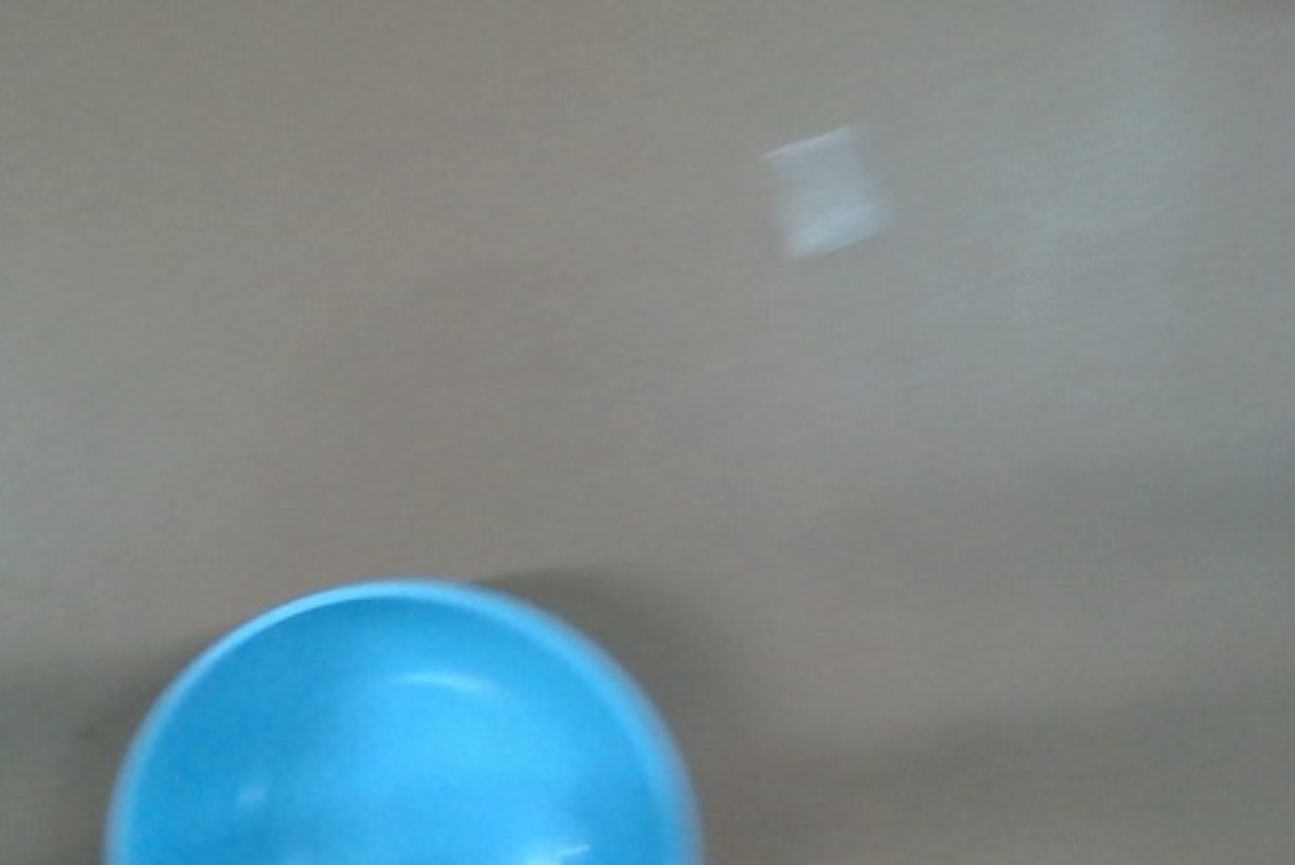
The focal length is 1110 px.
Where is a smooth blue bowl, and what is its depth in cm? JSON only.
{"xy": [406, 843], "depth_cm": 30.3}
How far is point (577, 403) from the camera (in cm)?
30.2
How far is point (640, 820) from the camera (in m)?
0.27
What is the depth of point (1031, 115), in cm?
29.4
